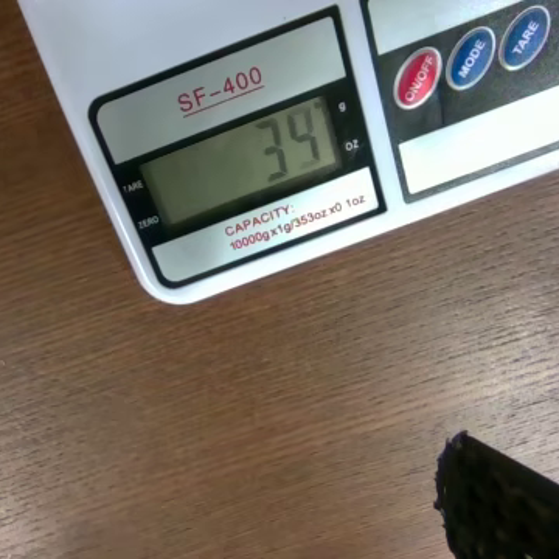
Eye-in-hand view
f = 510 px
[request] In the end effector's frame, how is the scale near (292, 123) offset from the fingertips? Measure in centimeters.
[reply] Right 2.2 cm, up 5.1 cm and forward 7.0 cm.
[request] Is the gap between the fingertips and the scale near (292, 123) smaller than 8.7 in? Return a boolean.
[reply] True
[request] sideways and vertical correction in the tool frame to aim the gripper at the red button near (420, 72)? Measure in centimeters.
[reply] Right 5.6 cm and up 6.4 cm.
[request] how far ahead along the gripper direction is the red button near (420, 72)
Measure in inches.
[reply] Approximately 2.9 in.
